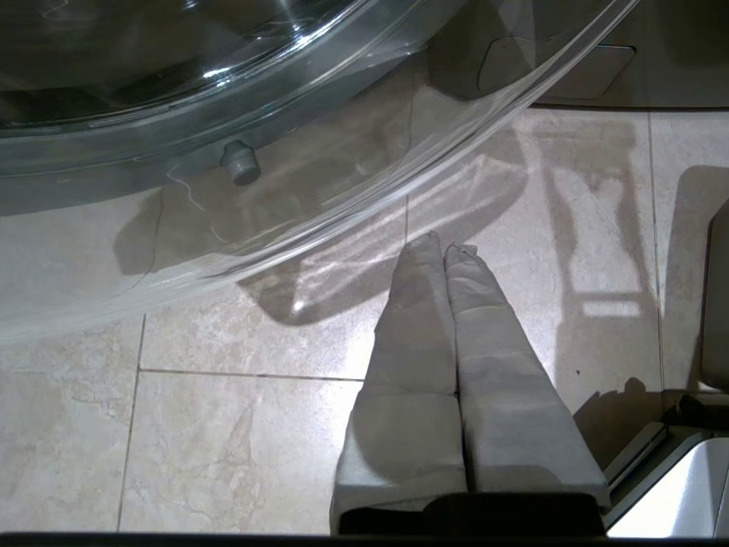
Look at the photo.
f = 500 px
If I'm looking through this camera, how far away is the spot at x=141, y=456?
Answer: Depth: 64.1 cm.
